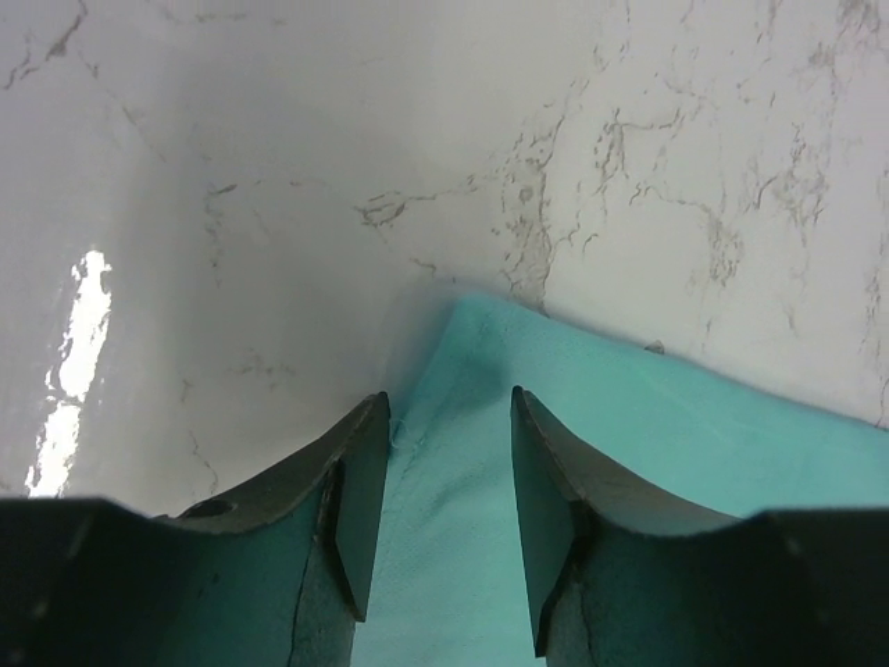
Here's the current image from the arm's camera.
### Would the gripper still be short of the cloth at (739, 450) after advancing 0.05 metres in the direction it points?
no

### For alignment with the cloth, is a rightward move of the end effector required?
yes

